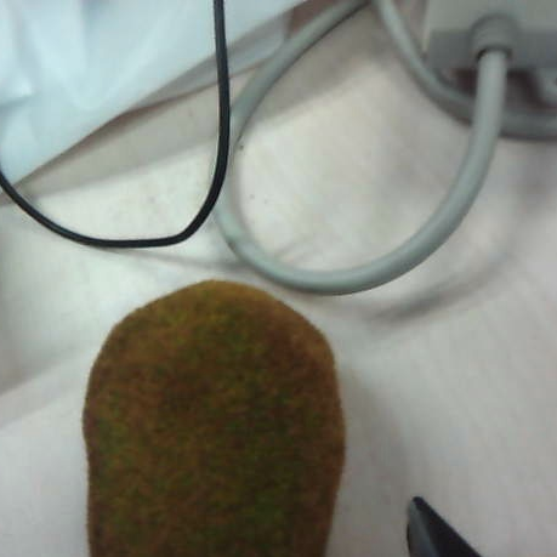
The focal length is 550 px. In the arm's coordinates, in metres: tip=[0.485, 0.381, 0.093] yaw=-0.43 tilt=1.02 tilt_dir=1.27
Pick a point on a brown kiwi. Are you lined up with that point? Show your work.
Brown kiwi: pixel (211, 432)
Where the gripper would land, going straight down: (192, 504)
Offset right in the picture ≈ 0.004 m
Offset up in the picture ≈ 0.012 m
Picture right, in the arm's axes = (cos(yaw), sin(yaw)) = (cos(-0.43), sin(-0.43)) = (0.909, -0.417)
Picture up, in the arm's axes = (-sin(yaw), cos(yaw)) = (0.417, 0.909)
Move = offset right × picture right + offset up × picture up = 0.004 × (0.909, -0.417) + 0.012 × (0.417, 0.909) = (0.009, 0.009) m
New position = tip + move = (0.485, 0.381) + (0.009, 0.009) = (0.494, 0.390) m
Length of the move = √(0.009² + 0.009²) = 0.013 m
Lined up (within 0.02 m)? 0.013 < 0.02, so yes
